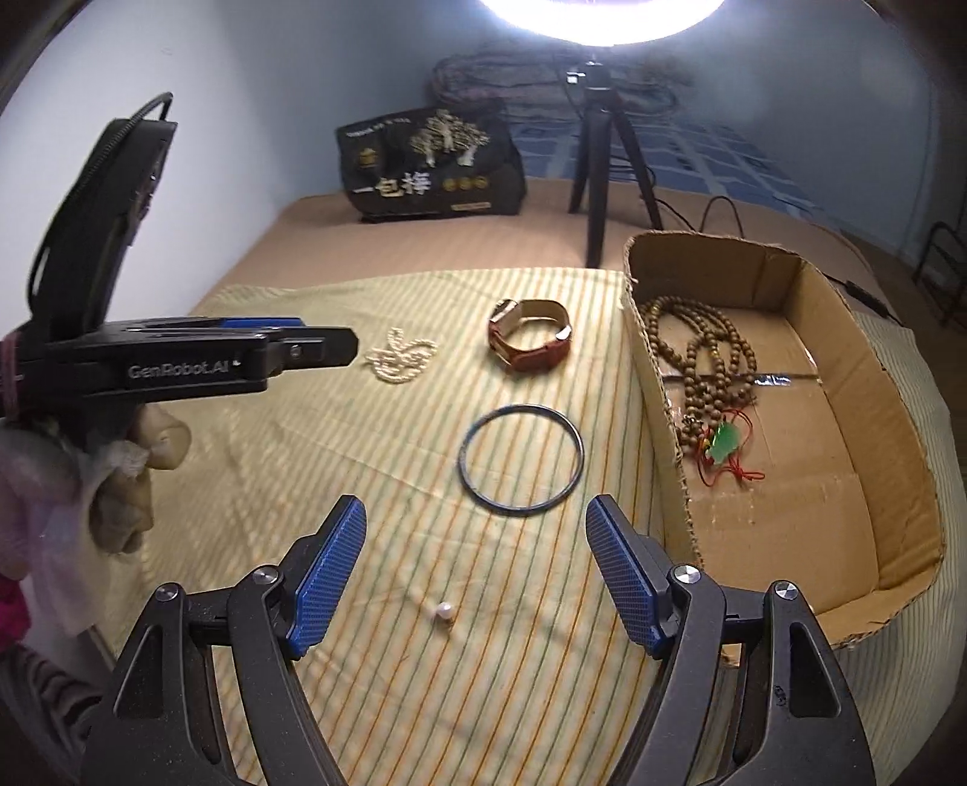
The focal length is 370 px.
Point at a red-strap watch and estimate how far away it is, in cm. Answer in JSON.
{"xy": [508, 315], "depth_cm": 25.4}
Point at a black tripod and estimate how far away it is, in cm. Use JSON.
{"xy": [602, 102], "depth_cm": 23.2}
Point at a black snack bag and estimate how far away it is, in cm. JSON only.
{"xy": [434, 162], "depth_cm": 37.1}
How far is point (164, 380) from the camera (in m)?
0.080
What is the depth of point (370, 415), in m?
0.241
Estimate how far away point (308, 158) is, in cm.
55.9
